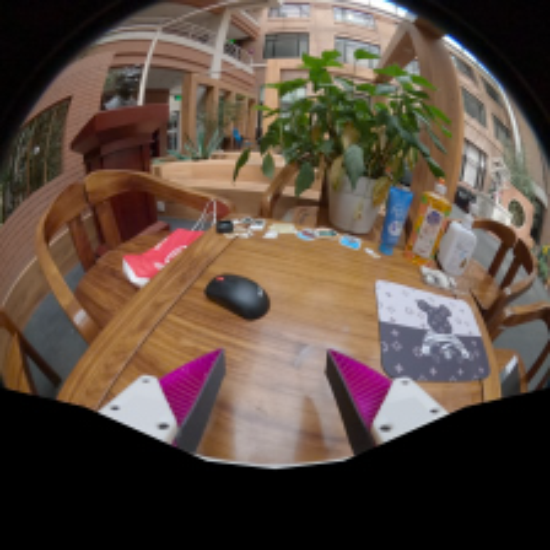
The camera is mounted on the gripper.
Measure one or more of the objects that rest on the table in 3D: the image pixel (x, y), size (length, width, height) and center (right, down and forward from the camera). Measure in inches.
1. black computer mouse: [239, 295], [3.7, 1.8, 1.1], [-2.1, 1.2, 11.9] in

